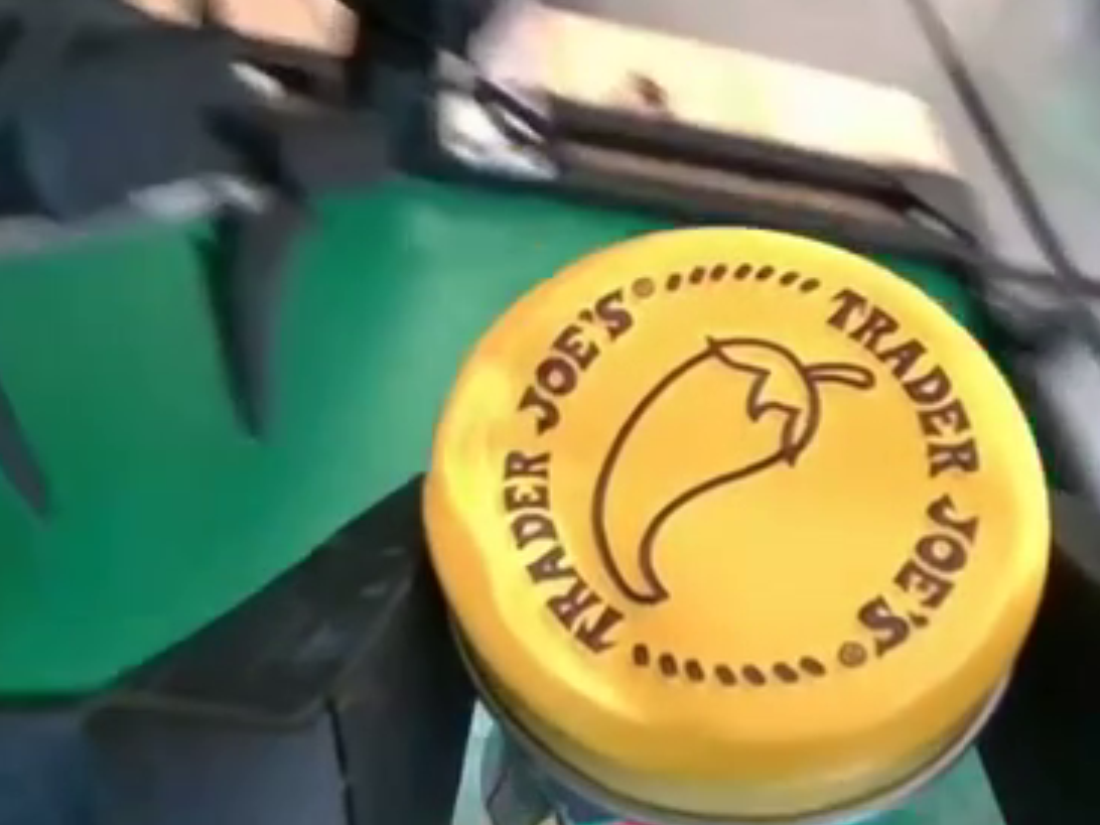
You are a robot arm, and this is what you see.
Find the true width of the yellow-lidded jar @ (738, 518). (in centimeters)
4.7
